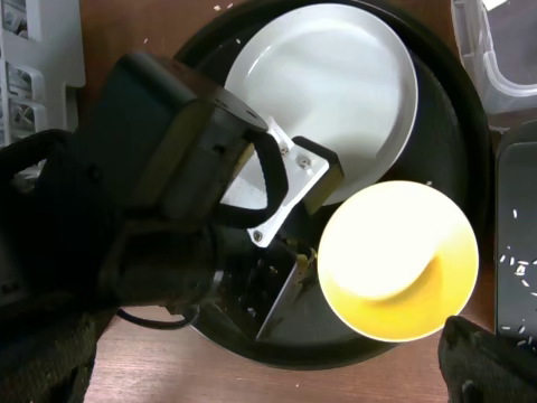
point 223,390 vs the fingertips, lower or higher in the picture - Lower.
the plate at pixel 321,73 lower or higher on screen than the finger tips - Higher.
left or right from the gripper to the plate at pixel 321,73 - Right.
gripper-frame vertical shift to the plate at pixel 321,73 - Up by 3.8 cm.
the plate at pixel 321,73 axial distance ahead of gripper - 29.8 cm.
